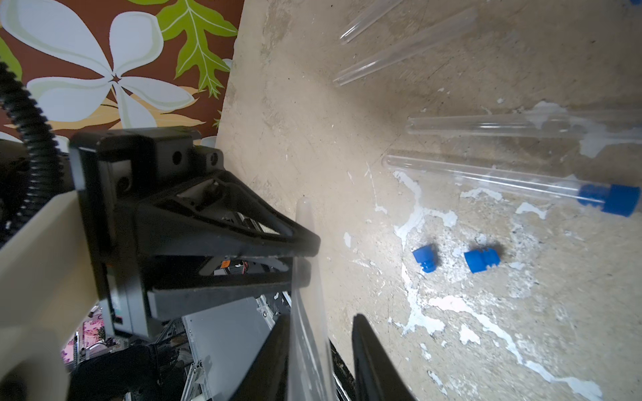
To get my fingers lined up with the test tube at (453, 27), which way and how far do I move sideways?
[a] right: 112 millimetres
[b] left: 112 millimetres
-> a
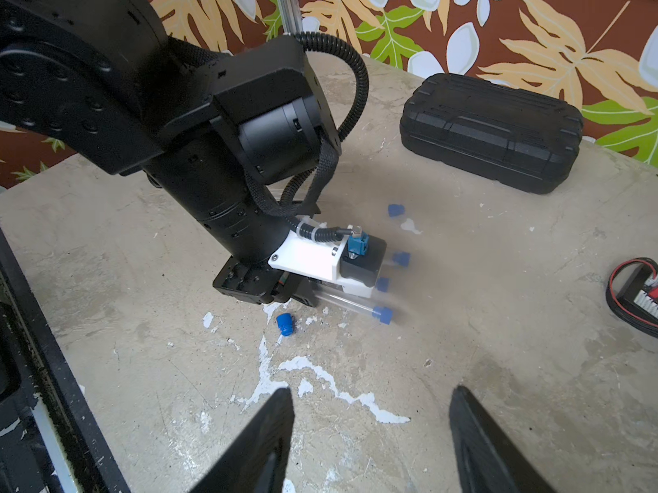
To get my fingers lined up with the black case at (507, 134), which way and how far do I move sideways?
[a] right: 184 millimetres
[b] left: 184 millimetres
-> a
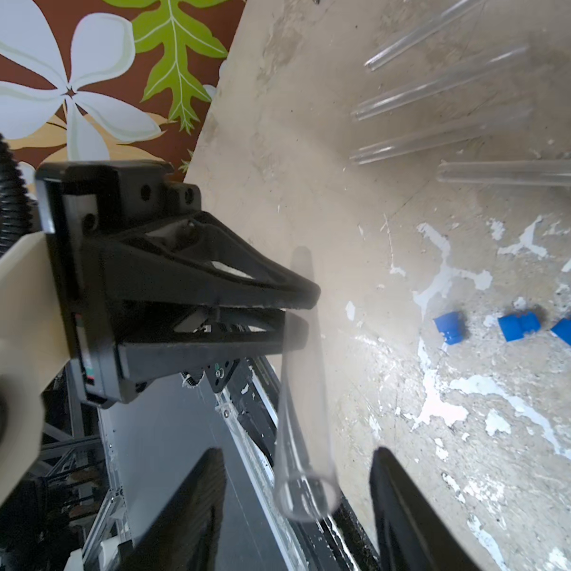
To get my fingers lined up with the blue stopper at (447, 322), which way and how far do I move sideways?
[a] left: 111 millimetres
[b] right: 111 millimetres
-> b
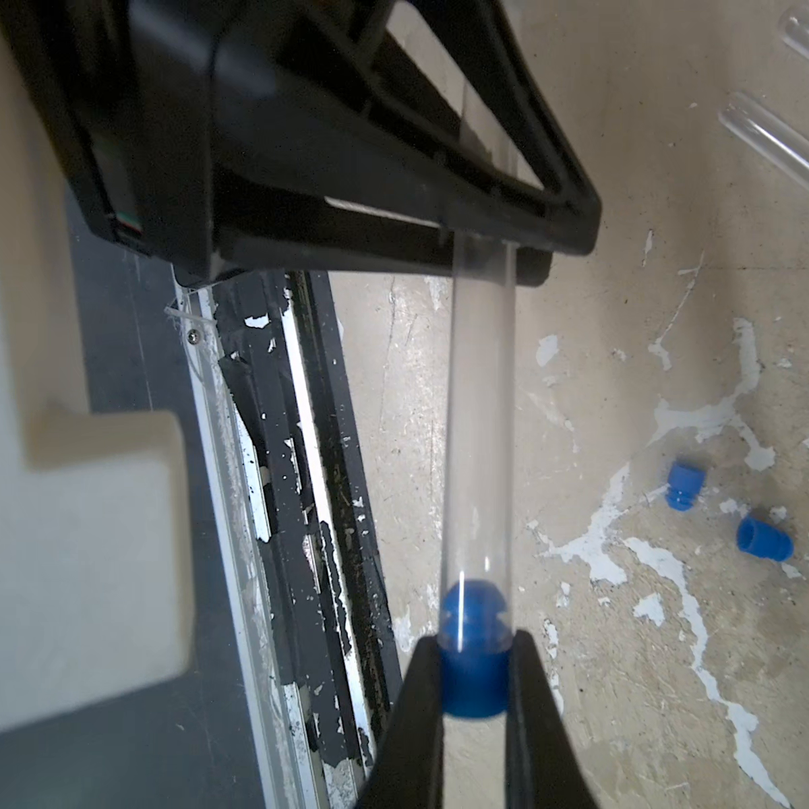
To get my fingers lined up with the blue stopper at (763, 541), which way and how far do I move sideways?
[a] left: 140 millimetres
[b] right: 140 millimetres
-> b
